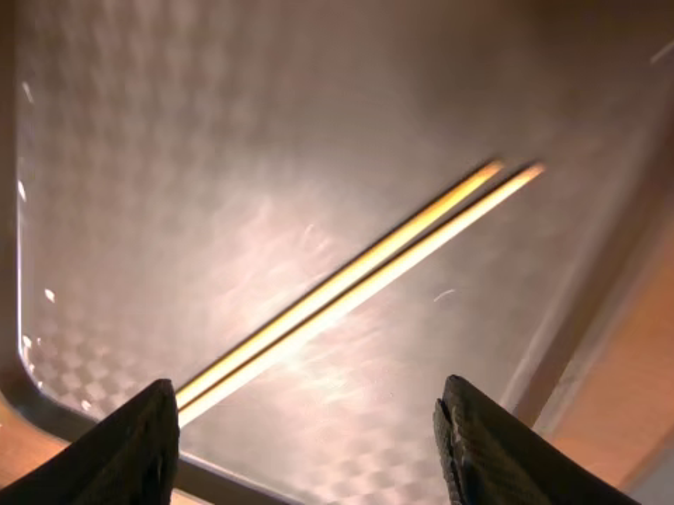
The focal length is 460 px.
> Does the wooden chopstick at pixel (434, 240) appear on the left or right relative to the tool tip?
right
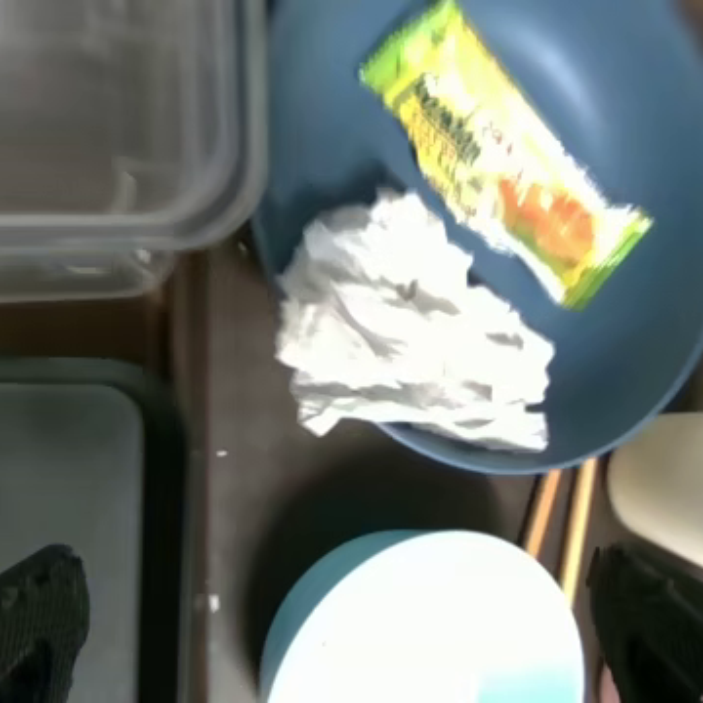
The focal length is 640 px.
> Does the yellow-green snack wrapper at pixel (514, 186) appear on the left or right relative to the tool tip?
right
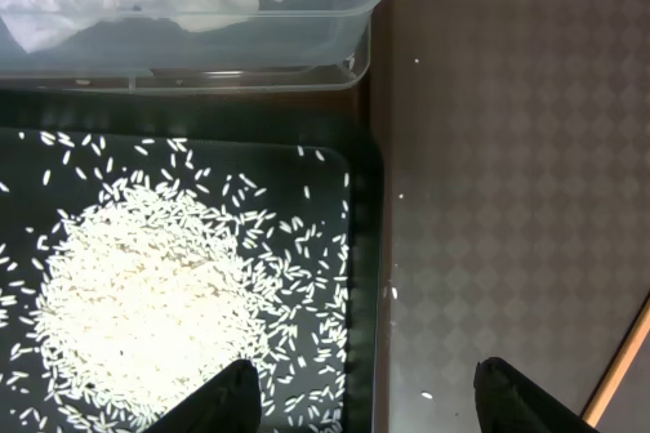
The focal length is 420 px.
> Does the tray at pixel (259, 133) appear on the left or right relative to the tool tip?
left
